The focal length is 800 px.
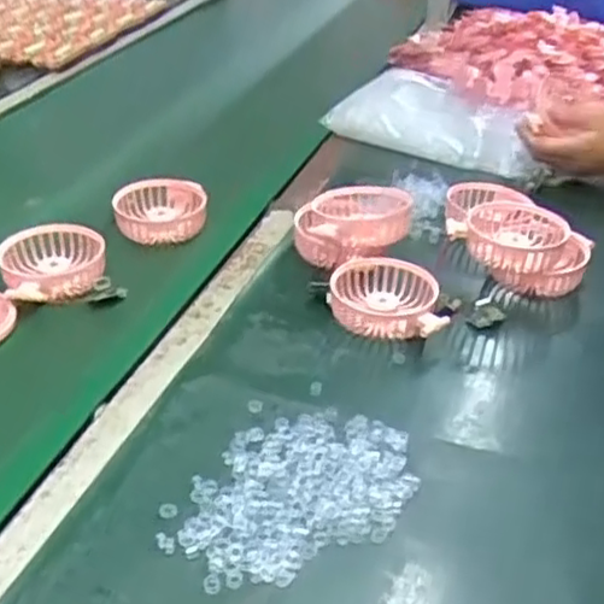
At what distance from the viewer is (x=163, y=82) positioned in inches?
52.07

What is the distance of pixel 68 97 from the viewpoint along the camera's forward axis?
1.25 metres

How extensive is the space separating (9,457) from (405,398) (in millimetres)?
329

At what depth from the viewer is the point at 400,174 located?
3.071 feet

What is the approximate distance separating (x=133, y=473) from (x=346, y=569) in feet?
0.51

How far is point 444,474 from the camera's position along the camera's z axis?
1.755 ft

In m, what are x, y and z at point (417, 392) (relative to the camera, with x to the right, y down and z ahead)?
(0.087, 0.068, 0.600)

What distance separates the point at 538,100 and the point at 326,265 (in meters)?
0.47

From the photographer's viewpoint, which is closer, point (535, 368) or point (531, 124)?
point (535, 368)

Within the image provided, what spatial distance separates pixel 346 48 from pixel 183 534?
868mm

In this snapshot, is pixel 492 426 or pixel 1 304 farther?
pixel 1 304

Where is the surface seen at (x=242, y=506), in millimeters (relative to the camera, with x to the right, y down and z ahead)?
(-37, 127, 497)

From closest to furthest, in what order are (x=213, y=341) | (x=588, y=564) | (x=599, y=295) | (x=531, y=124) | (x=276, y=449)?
(x=588, y=564)
(x=276, y=449)
(x=213, y=341)
(x=599, y=295)
(x=531, y=124)

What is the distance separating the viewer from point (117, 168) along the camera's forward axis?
1364 millimetres

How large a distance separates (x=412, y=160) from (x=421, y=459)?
507 mm

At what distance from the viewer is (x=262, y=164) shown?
142.8 centimetres

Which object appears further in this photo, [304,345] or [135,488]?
[304,345]

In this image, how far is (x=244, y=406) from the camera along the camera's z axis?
1.895 feet

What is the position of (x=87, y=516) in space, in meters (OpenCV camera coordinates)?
(-0.132, 0.132, 0.494)

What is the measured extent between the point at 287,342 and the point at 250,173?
0.85 m

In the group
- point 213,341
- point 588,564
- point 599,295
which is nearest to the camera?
point 588,564

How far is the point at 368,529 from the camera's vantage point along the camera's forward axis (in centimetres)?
49.0

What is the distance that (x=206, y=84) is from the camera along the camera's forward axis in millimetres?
1374
